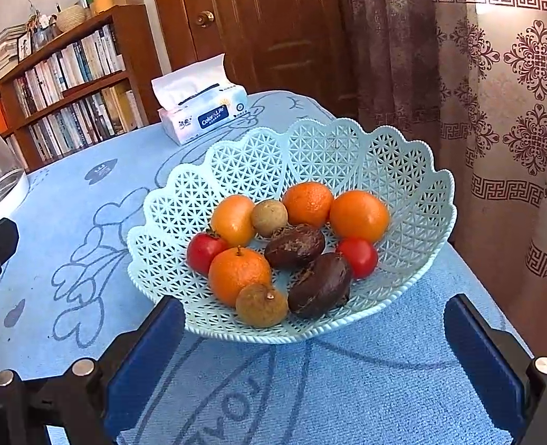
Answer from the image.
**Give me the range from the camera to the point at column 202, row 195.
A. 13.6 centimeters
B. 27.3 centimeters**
B

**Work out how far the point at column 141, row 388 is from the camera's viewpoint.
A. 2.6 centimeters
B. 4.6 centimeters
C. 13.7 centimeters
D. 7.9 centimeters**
D

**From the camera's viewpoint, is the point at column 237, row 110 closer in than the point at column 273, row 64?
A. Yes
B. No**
A

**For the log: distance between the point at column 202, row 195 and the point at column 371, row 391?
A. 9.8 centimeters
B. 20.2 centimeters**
B

